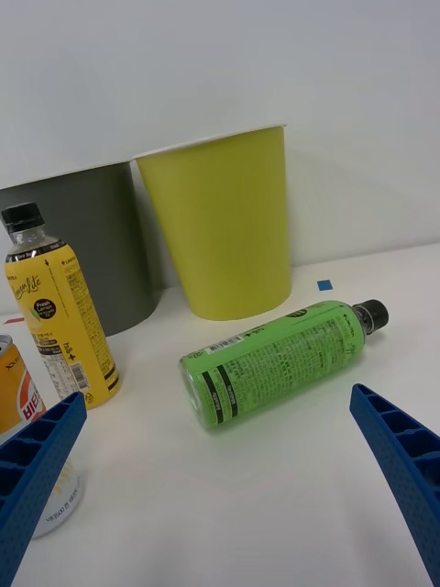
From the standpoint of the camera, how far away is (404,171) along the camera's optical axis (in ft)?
1.853

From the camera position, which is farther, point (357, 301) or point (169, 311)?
point (169, 311)

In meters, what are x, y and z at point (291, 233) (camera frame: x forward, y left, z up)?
(0.626, -0.126, 0.106)

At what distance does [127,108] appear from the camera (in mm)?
563

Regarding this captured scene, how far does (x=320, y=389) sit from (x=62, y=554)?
0.231m

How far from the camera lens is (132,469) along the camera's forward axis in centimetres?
28.4

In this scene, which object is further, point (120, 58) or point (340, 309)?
point (120, 58)

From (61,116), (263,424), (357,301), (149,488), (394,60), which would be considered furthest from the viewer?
(61,116)

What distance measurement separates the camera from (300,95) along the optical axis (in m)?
0.534

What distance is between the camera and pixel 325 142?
1.832ft

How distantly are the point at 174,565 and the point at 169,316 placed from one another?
1.198 feet

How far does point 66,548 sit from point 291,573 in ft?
0.475

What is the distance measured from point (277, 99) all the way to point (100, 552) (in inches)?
22.77

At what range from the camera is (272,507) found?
231 millimetres

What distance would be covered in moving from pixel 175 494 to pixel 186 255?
292mm

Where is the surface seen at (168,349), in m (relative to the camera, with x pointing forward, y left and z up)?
(0.453, 0.063, -0.070)

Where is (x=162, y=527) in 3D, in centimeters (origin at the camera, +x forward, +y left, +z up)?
(23.3, 3.7, -15.3)

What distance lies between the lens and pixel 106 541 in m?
0.232

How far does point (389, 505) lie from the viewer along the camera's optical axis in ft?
0.709

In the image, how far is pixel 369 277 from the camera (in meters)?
0.530

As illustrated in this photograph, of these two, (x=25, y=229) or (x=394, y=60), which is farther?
(x=394, y=60)

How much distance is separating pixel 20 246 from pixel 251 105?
404 mm

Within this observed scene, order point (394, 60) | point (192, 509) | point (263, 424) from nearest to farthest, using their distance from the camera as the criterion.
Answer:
point (192, 509)
point (263, 424)
point (394, 60)
